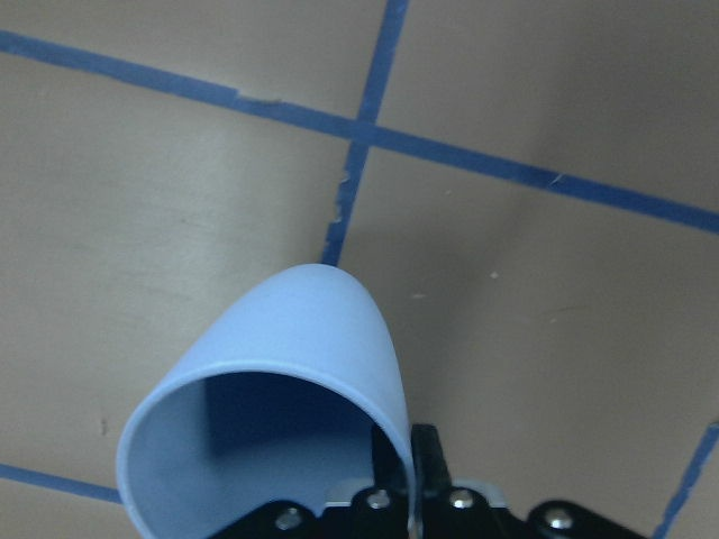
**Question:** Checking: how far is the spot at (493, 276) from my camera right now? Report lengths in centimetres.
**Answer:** 27.8

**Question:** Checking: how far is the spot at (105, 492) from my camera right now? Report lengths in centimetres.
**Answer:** 31.5

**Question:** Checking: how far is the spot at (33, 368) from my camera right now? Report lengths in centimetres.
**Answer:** 29.4

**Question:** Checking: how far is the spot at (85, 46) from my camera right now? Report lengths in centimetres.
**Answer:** 24.9

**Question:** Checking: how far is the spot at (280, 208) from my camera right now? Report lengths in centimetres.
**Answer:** 26.9

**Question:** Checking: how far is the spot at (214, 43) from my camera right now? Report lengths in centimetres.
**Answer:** 24.8

